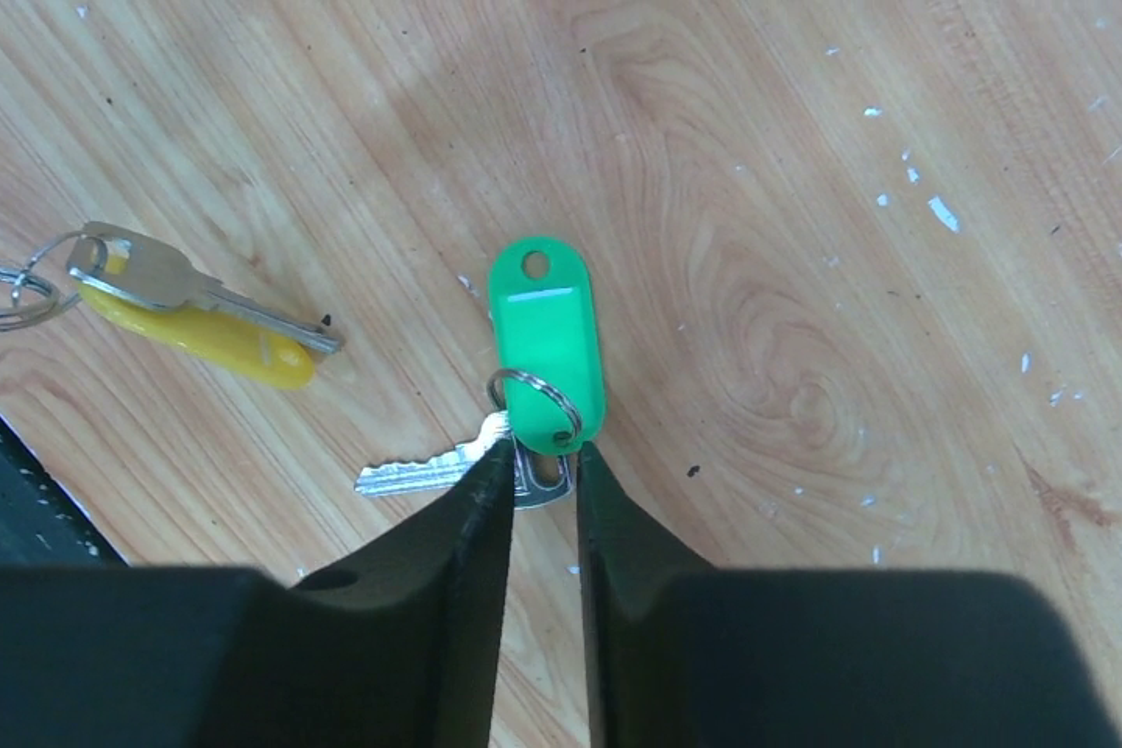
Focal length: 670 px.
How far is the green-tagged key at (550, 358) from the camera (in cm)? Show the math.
True span ≈ 4.8 cm
Endpoints: (531, 237), (565, 453)
Apparent span = √((565 − 531)² + (453 − 237)²) = 219 px
Distance from the camera = focal length × true span ÷ apparent span = 670 × 4.8 ÷ 219 = 14.7 cm
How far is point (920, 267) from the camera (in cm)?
14.4
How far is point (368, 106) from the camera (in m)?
0.145
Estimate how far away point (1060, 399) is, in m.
0.148
